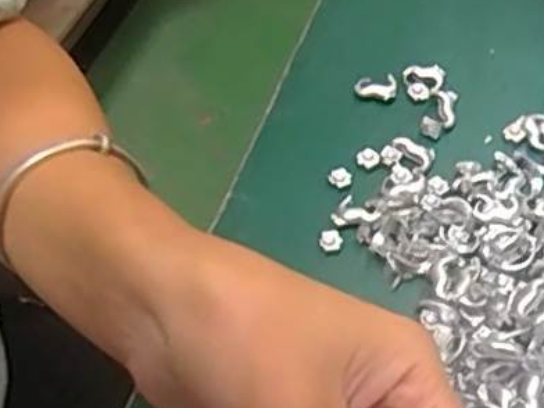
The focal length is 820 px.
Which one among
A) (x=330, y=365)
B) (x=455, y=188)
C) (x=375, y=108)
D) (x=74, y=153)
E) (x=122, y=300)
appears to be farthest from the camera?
(x=375, y=108)

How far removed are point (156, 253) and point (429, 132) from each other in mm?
176

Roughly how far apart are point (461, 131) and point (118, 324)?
19.2 centimetres

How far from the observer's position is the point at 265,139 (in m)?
0.38

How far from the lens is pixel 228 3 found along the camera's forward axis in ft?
5.06

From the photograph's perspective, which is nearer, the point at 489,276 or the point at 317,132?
the point at 489,276

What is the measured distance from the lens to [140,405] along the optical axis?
31.0 centimetres

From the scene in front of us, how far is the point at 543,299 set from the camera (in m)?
0.31

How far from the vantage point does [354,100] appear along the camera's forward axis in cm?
39.1

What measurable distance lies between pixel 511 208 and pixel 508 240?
0.050 feet

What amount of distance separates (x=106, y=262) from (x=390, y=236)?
0.13 m

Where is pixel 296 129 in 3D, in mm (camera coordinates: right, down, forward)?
(11, -35, 384)

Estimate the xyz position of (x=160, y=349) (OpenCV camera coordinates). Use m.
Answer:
(-0.031, 0.040, 0.240)

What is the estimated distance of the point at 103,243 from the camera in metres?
0.25

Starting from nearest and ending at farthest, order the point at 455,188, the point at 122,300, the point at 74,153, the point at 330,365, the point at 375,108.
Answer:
the point at 330,365 < the point at 122,300 < the point at 74,153 < the point at 455,188 < the point at 375,108

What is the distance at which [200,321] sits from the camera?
225 mm

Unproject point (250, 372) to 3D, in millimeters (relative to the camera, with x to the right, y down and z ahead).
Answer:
(-5, 44, 219)

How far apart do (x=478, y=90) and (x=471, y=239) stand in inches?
3.44

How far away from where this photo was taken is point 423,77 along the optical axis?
0.39m

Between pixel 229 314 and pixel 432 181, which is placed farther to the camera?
pixel 432 181

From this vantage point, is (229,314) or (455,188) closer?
(229,314)

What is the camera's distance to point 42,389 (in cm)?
45.6

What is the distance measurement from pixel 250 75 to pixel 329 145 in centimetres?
118.9
